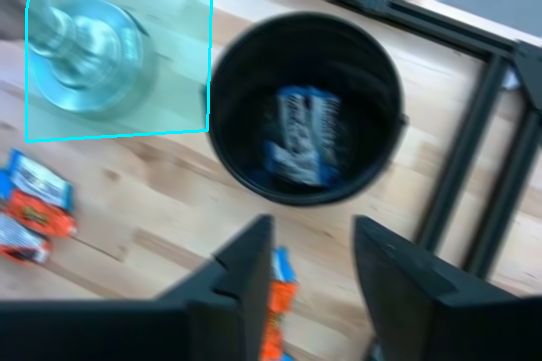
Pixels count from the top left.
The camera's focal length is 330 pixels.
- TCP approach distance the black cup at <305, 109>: 25 cm.
